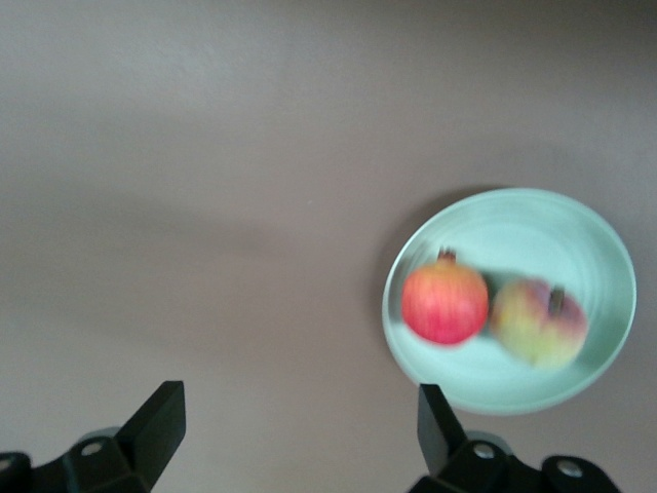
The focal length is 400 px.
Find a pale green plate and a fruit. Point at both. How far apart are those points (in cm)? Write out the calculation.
Pale green plate: pixel (507, 233), depth ≈ 37.1 cm
Fruit: pixel (443, 293), depth ≈ 32.7 cm
Difference across the image ≈ 8.8 cm
Depth difference = 37.1 − 32.7 = 4.4 cm
Distance = √(difference across the image² + depth difference²) = √(8.8² + 4.4²) = 9.8 cm
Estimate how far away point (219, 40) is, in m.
0.36
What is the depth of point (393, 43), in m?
0.35
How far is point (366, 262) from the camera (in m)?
0.40
